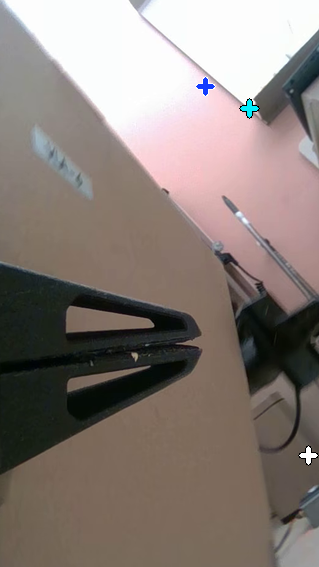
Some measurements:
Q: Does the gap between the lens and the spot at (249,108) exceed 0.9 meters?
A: Yes
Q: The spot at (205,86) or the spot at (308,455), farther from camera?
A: The spot at (205,86)
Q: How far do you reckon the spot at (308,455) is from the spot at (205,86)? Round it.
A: ~1.5 meters
